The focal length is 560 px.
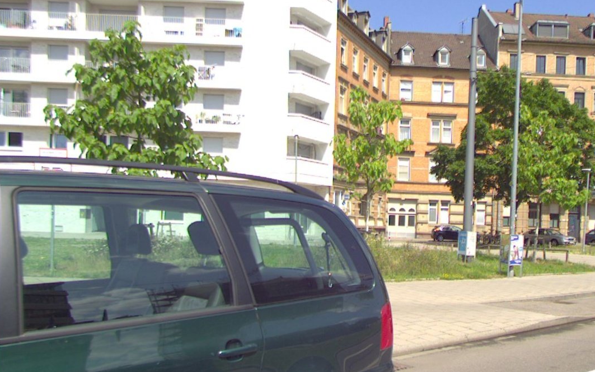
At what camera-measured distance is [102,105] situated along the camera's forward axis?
42.4 ft

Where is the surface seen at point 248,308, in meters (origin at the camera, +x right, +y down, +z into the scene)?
(-0.37, 0.91, 4.22)

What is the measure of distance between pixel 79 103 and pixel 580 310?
39.2 ft

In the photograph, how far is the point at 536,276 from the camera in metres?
16.3

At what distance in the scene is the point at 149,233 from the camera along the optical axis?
3.43 m

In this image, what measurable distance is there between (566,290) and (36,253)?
45.6ft

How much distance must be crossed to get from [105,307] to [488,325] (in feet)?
21.7

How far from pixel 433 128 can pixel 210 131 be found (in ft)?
79.3

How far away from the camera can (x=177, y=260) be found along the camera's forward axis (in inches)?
115

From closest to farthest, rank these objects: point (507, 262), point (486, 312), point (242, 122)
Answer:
point (486, 312) → point (507, 262) → point (242, 122)

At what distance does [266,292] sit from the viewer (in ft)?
13.7

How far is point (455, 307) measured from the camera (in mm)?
9763

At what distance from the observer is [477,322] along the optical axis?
8561mm

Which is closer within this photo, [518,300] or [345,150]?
[518,300]

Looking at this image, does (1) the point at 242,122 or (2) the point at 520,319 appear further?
(1) the point at 242,122

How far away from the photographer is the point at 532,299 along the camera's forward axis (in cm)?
1211

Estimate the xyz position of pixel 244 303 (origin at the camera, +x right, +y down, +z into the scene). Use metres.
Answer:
(-0.40, 0.86, 4.20)

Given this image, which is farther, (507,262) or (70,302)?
(507,262)

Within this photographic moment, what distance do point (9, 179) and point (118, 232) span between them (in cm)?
160

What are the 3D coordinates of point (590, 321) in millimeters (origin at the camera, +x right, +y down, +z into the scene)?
(5184, 2300, 9380)

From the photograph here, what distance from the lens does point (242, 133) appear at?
37.7 metres

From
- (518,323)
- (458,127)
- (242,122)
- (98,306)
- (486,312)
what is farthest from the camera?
(458,127)

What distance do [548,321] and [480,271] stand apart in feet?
21.1
